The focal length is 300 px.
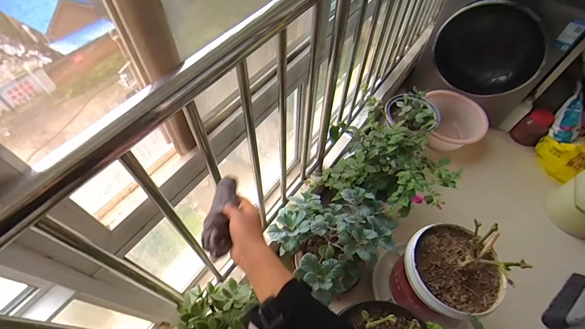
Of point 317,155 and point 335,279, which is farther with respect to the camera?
point 317,155

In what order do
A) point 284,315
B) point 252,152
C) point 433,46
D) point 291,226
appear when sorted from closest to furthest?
point 284,315 < point 252,152 < point 291,226 < point 433,46

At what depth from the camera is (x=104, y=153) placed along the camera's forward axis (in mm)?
389

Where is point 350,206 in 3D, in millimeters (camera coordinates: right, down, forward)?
(196, 142, 1010)

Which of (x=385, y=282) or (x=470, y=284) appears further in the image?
(x=385, y=282)

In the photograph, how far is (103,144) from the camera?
15.14 inches

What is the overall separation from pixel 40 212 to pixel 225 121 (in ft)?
1.242

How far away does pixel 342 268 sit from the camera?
921 mm

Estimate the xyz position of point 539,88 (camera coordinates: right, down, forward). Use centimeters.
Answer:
(122.0, -37.6, 147.7)

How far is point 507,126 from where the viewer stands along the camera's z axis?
1.662 metres

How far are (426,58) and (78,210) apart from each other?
1.779 metres

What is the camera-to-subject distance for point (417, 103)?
136.5 cm

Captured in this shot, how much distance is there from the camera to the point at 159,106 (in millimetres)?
420

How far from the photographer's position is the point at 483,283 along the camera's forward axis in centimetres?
94.6

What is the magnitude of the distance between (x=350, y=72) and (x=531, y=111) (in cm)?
119.8

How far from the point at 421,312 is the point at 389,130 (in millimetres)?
740

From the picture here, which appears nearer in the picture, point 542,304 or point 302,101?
point 302,101

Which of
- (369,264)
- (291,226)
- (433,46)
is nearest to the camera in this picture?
(291,226)

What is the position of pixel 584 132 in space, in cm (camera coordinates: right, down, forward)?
(141.8, -15.4, 145.3)

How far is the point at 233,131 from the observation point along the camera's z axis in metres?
0.683

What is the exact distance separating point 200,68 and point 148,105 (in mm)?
91

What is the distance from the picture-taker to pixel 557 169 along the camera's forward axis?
161.5cm

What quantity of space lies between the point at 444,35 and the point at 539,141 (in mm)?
780
